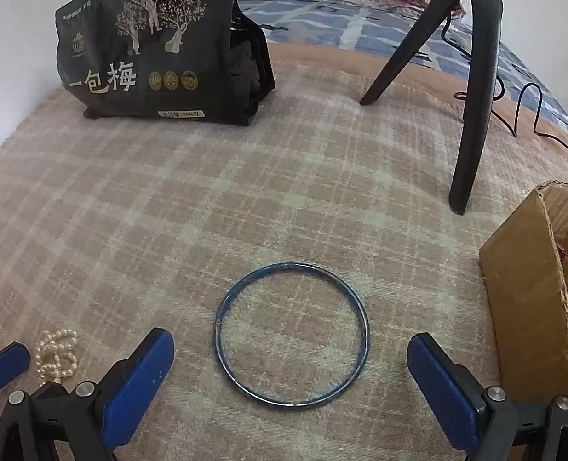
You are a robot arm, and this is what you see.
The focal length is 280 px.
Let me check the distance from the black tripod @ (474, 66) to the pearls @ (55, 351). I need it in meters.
It's about 0.299 meters.
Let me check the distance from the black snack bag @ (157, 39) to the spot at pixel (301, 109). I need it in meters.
It's about 0.135 meters.
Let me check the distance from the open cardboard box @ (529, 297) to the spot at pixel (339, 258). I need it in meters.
It's about 0.096 meters.
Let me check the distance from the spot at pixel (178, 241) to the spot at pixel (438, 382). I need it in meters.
It's about 0.142 meters.
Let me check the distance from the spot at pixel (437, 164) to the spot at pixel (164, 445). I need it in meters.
It's about 0.243 meters.
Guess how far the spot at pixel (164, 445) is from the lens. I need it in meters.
The depth is 0.089 meters.
